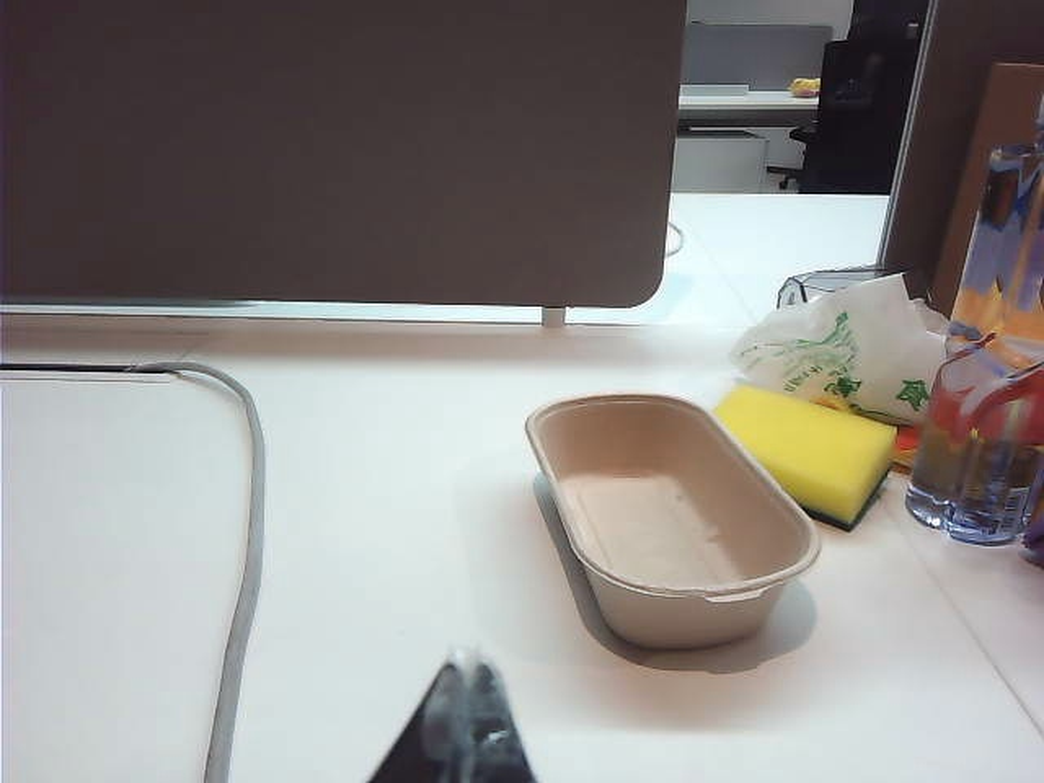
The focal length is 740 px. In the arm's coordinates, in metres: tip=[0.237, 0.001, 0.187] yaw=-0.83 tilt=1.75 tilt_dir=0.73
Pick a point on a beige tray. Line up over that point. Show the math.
Beige tray: at (671, 514)
Where the gripper would land: below the picture
Gap right in the picture ≈ 0.074 m
Gap up in the picture ≈ 0.288 m
Picture right, in the arm's axes = (cos(yaw), sin(yaw)) = (cos(-0.83), sin(-0.83)) = (0.675, -0.738)
Picture up, in the arm's axes = (-sin(yaw), cos(yaw)) = (0.738, 0.675)
Move = gap right · picture right + gap up · picture up = 0.074 · (0.675, -0.738) + 0.288 · (0.738, 0.675) = (0.262, 0.140) m
Target = tip + move = (0.237, 0.001) + (0.262, 0.140) = (0.499, 0.141) m
Distance to move = √(0.262² + 0.140²) = 0.297 m
Already lined up (within 0.02 m)? 0.297 ≥ 0.02, so no
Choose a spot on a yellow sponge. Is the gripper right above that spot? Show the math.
Yellow sponge: at (809, 449)
Where the gripper would land: below the picture
Gap right in the picture ≈ 0.153 m
Gap up in the picture ≈ 0.306 m
Picture right, in the arm's axes = (cos(yaw), sin(yaw)) = (cos(-0.83), sin(-0.83)) = (0.675, -0.738)
Picture up, in the arm's axes = (-sin(yaw), cos(yaw)) = (0.738, 0.675)
Move = gap right · picture right + gap up · picture up = 0.153 · (0.675, -0.738) + 0.306 · (0.738, 0.675) = (0.329, 0.094) m
Target = tip + move = (0.237, 0.001) + (0.329, 0.094) = (0.566, 0.095) m
Distance to move = √(0.329² + 0.094²) = 0.342 m
Lined up (within 0.02 m)? 0.342 ≥ 0.02, so no
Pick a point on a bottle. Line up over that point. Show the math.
Bottle: at (986, 406)
Where the gripper would land: below the picture
Gap right in the picture ≈ 0.226 m
Gap up in the picture ≈ 0.274 m
Picture right, in the arm's axes = (cos(yaw), sin(yaw)) = (cos(-0.83), sin(-0.83)) = (0.675, -0.738)
Picture up, in the arm's axes = (-sin(yaw), cos(yaw)) = (0.738, 0.675)
Move = gap right · picture right + gap up · picture up = 0.226 · (0.675, -0.738) + 0.274 · (0.738, 0.675) = (0.355, 0.018) m
Target = tip + move = (0.237, 0.001) + (0.355, 0.018) = (0.592, 0.019) m
Distance to move = √(0.355² + 0.018²) = 0.355 m
Already lined up (within 0.02 m)? 0.355 ≥ 0.02, so no
